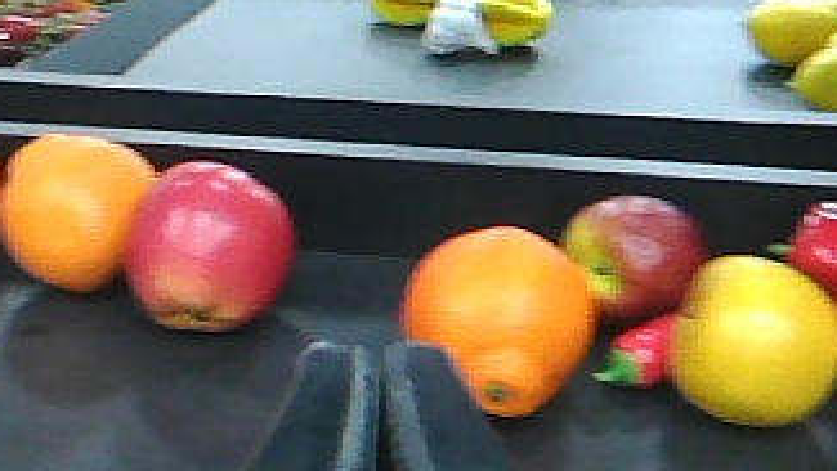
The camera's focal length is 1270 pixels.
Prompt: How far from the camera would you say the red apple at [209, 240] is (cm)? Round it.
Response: 70

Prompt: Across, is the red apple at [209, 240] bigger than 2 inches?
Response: Yep.

